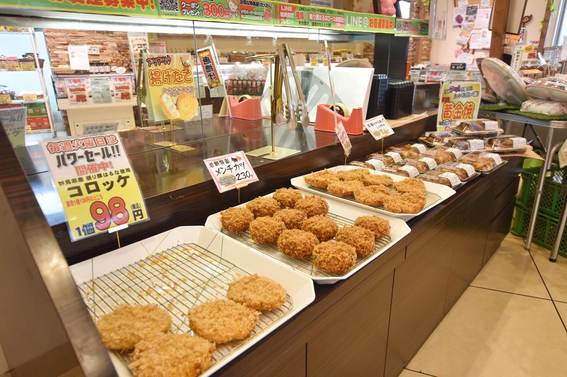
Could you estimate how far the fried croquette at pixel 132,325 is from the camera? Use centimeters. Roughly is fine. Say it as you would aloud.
Fifty-nine centimetres
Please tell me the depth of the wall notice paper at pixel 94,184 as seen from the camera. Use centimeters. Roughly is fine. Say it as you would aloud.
Sixty-nine centimetres
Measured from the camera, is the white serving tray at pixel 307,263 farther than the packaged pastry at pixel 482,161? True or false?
False
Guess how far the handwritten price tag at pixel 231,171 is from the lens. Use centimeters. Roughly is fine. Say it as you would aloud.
Ninety-one centimetres
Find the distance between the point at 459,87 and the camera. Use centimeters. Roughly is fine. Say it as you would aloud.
One hundred fifty-two centimetres
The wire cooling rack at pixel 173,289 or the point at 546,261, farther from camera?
The point at 546,261
